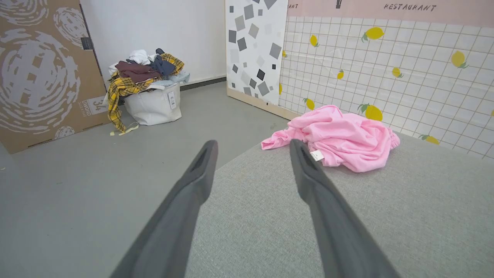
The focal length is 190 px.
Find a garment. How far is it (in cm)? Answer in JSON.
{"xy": [354, 140], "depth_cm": 31.6}
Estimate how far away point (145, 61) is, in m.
1.088
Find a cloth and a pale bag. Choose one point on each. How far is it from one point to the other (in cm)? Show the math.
Cloth: at (139, 72), depth ≈ 107.6 cm
Pale bag: at (148, 106), depth ≈ 119.3 cm
Gap in the image plane ≈ 18.1 cm
Depth gap = 119.3 - 107.6 = 11.7 cm
Straight-line distance = √(gap in the image plane² + depth gap²) = √(18.1² + 11.7²) = 21.6 cm
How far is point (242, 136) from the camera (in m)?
1.152
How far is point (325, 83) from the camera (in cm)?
103.4
